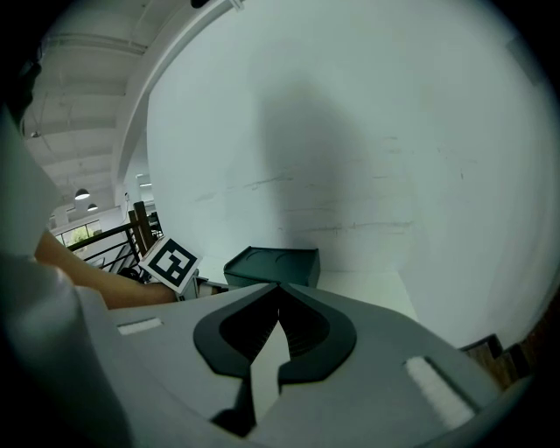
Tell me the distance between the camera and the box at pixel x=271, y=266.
I'd say 33.4 cm.
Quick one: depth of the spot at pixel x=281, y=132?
Its depth is about 31.2 cm.
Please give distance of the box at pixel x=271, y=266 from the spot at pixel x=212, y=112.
Somewhere around 56.3 cm.
